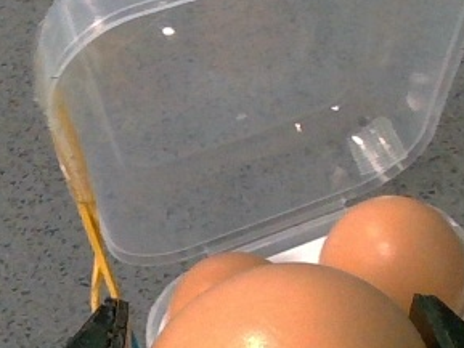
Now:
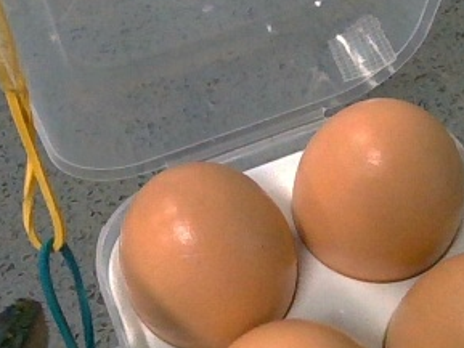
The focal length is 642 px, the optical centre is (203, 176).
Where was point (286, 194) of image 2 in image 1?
hidden
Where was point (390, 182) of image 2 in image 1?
[399, 271]
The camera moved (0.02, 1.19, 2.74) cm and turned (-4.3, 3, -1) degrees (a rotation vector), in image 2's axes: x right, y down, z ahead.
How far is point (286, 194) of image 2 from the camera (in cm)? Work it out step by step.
In image 1: hidden, so can't triangulate
Depth by eye ≈ 16.6 cm
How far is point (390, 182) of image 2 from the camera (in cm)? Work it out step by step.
In image 1: (399, 271)
Lens distortion: small
Without the rotation = (399, 271) rotated by (4.3, -3, 1) degrees = (360, 224)
Parallax in y = 224 - 182 = 42 px
Pixels from centre = 224 - 176 = 48 px
Depth = (focal length × move down - pixels from centre × move ahead) / parallax = (642 × 1.19 - 48 × 2.74) / 42 = (763.98 - 131.52) / 42 = 632.46 / 42 = 15.1 cm
